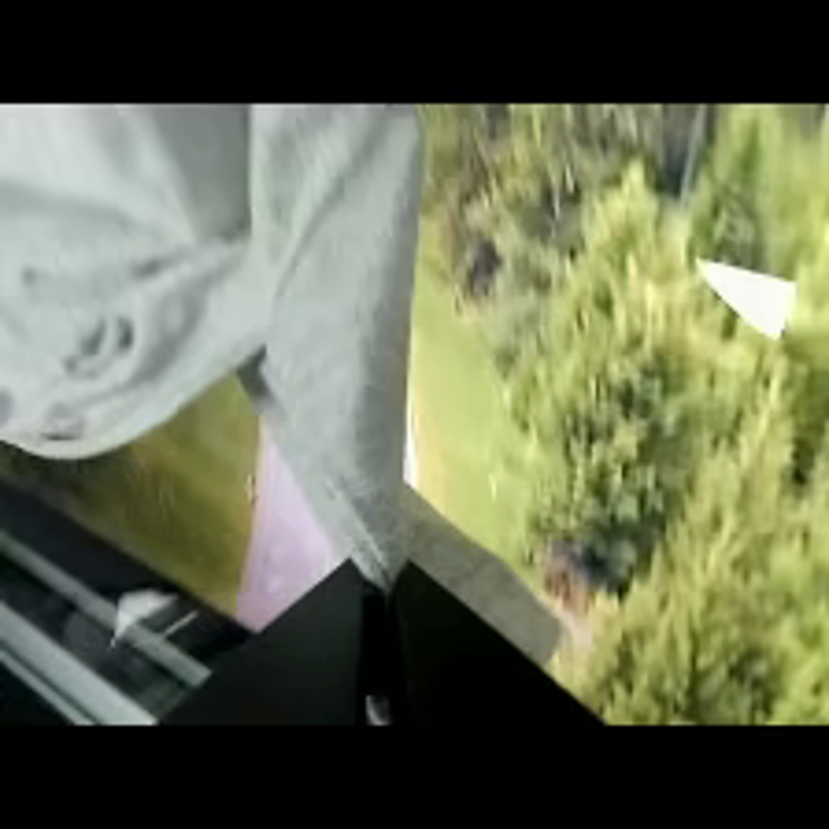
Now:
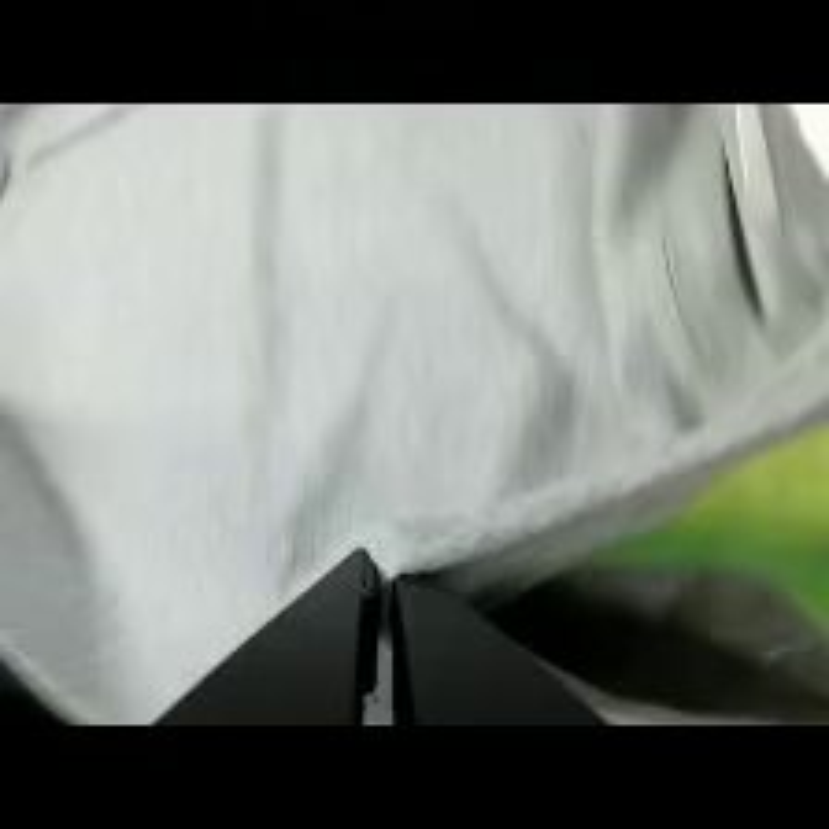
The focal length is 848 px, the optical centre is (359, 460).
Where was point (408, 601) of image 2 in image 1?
on the gripper
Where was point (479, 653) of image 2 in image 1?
on the gripper
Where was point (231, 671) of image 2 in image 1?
on the gripper
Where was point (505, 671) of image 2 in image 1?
on the gripper
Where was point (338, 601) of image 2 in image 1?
on the gripper
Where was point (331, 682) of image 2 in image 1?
on the gripper
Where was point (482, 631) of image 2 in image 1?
on the gripper
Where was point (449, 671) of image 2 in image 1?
on the gripper
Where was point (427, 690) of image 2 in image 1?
on the gripper
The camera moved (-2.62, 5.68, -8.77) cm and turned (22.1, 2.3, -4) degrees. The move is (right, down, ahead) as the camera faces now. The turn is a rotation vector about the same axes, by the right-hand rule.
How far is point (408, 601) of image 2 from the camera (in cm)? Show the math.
Match in image 1: it moves with the camera, so can't triangulate
Estimated depth: about 13.4 cm
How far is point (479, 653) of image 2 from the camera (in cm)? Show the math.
Match in image 1: it moves with the camera, so can't triangulate
Estimated depth: about 11.3 cm
